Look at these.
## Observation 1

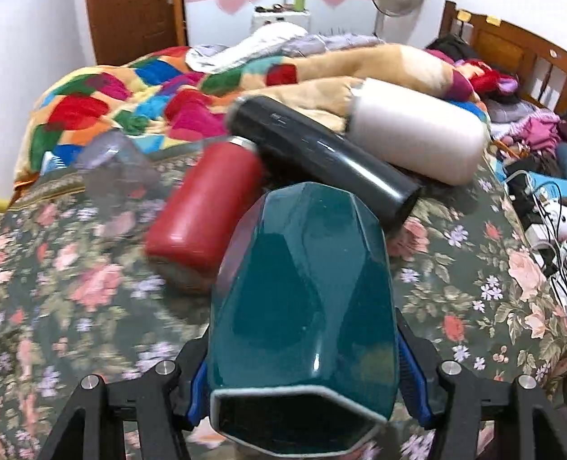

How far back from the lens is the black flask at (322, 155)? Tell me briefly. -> About 199 millimetres from the camera.
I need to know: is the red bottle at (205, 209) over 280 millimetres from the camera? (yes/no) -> No.
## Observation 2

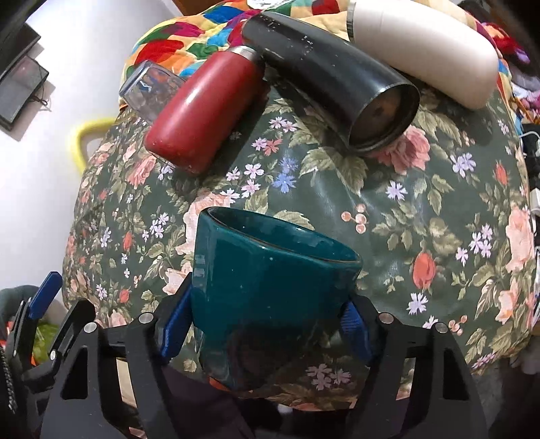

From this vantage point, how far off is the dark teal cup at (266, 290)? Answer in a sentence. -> The camera is 62 millimetres from the dark teal cup at (266, 290).
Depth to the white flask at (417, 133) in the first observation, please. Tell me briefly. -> Approximately 222 millimetres.
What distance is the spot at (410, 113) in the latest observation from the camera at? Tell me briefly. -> Around 99 millimetres.
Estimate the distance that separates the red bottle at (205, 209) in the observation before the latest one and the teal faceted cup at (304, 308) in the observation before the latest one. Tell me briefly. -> Looks like 122 millimetres.
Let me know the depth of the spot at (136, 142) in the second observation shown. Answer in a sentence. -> The depth is 250 millimetres.
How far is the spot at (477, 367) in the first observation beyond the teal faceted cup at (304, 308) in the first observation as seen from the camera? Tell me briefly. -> 74 millimetres behind.
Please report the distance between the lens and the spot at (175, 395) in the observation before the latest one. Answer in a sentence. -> The camera is 68 millimetres from the spot at (175, 395) in the observation before the latest one.
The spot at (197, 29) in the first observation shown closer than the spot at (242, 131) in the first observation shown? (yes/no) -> No.
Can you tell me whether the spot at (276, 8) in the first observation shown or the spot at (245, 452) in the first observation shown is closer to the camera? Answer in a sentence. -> The spot at (245, 452) in the first observation shown is closer to the camera.
